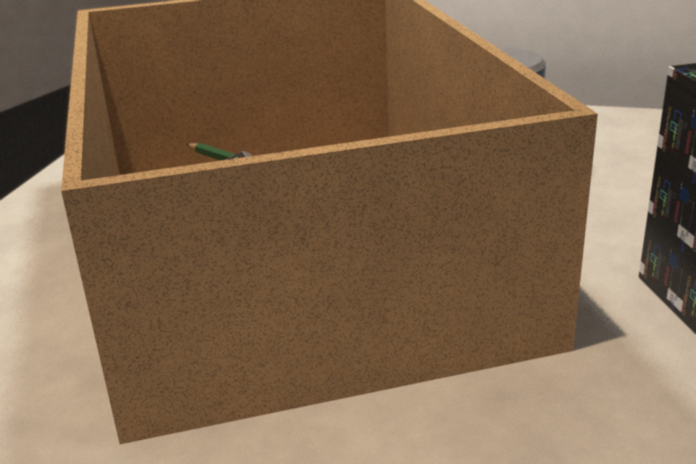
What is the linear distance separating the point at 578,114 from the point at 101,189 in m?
0.270

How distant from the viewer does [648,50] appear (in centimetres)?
103.4

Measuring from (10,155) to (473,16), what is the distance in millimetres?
2310

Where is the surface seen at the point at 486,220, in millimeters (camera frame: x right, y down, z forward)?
(82, -7, 499)

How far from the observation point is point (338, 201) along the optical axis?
18.42 inches

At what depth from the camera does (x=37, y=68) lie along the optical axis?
11.347 ft

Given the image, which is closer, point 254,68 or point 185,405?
point 185,405

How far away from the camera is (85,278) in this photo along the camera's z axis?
45.0 cm

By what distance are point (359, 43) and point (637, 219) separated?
12.55 inches

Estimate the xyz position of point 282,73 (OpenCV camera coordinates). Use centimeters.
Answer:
(-6.5, -15.7, 83.3)

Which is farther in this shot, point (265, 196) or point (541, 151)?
point (541, 151)

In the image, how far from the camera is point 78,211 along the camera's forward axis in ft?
1.416

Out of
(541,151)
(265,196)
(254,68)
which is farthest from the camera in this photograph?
(254,68)

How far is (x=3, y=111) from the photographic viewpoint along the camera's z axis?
3.358 metres

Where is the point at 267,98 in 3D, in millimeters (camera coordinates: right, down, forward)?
(-80, -134, 840)

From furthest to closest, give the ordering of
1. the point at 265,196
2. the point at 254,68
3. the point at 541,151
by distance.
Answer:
the point at 254,68 → the point at 541,151 → the point at 265,196

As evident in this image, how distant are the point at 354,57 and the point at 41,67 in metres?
2.969

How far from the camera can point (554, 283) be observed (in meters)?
0.535

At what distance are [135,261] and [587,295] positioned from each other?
0.342m

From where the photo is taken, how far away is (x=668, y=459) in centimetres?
47.5

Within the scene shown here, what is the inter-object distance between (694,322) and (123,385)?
0.380 metres

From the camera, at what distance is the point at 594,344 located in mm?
572

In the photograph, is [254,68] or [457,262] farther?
[254,68]
